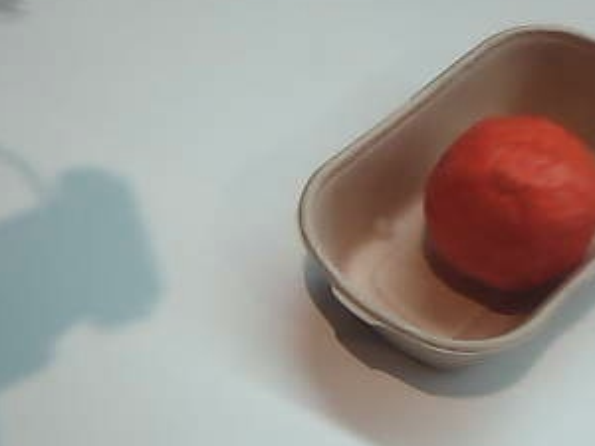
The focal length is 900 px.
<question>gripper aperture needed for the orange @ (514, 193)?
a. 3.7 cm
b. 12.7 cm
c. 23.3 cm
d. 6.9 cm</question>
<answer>d. 6.9 cm</answer>
